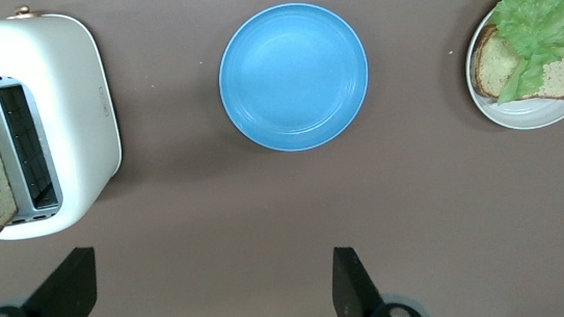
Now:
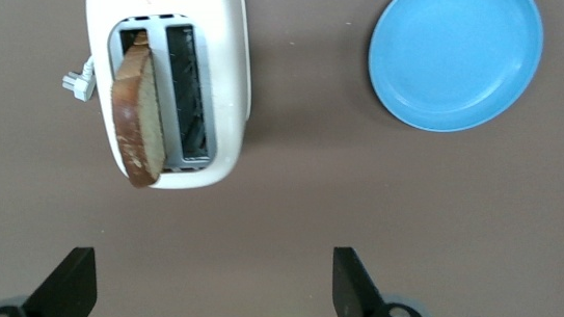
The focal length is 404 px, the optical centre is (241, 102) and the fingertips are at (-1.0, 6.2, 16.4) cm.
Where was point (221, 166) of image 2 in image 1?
[71, 210]
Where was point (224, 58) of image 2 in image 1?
[55, 111]
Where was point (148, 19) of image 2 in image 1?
out of view
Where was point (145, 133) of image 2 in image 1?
out of view
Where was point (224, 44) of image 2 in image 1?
[53, 98]
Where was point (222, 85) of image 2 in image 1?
[58, 136]
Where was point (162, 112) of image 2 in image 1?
[7, 167]
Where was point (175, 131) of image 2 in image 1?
[22, 183]
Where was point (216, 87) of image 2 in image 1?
[52, 138]
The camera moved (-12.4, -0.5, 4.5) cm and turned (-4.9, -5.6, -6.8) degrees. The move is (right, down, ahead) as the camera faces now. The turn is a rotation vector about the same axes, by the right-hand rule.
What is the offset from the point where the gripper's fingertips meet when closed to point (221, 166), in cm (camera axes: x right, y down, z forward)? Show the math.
Match in image 1: (71, 210)
Lens distortion: small
Corrected for the turn = (71, 210) rotated by (4.9, 5.6, 6.8) degrees = (109, 153)
Disparity in x = 109 − 221 = -112 px
Pixels from centre = 109 − 241 = -132 px
Depth = (focal length × move right − pixels from centre × move ahead) ÷ disparity = (404 × (-12.4) − (-132) × 4.5) ÷ (-112) = (-5009.6 − (-594)) ÷ (-112) = -4415.6 ÷ (-112) = 39.4 cm
Right of the camera = (x − centre x) × depth ÷ focal length = (221 − 241) × 39.4 ÷ 404 = -2.0 cm
Down from the camera = (y − centre y) × depth ÷ focal length = (166 − 102) × 39.4 ÷ 404 = 6.2 cm
From the fingertips = (right, down, depth) − fingertips = (-2.0, 6.2, 39.4) − (-1.0, 6.2, 16.4) = (-1.0, 0.0, 23.0) cm
Is that point where the fingertips would close? no
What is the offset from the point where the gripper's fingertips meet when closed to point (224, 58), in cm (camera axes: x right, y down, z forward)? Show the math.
Match in image 1: (55, 111)
Lens distortion: small
Corrected for the turn = (55, 111) rotated by (4.9, 5.6, 6.8) degrees = (102, 58)
Disparity in x = 102 − 224 = -122 px
Pixels from centre = 102 − 241 = -139 px
Depth = (focal length × move right − pixels from centre × move ahead) ÷ disparity = (404 × (-12.4) − (-139) × 4.5) ÷ (-122) = (-5009.6 − (-625.5)) ÷ (-122) = -4384.1 ÷ (-122) = 35.9 cm
Right of the camera = (x − centre x) × depth ÷ focal length = (224 − 241) × 35.9 ÷ 404 = -1.5 cm
Down from the camera = (y − centre y) × depth ÷ focal length = (58 − 102) × 35.9 ÷ 404 = -3.9 cm
From the fingertips = (right, down, depth) − fingertips = (-1.5, -3.9, 35.9) − (-1.0, 6.2, 16.4) = (-0.5, -10.1, 19.5) cm
Is that point where the fingertips would close? no
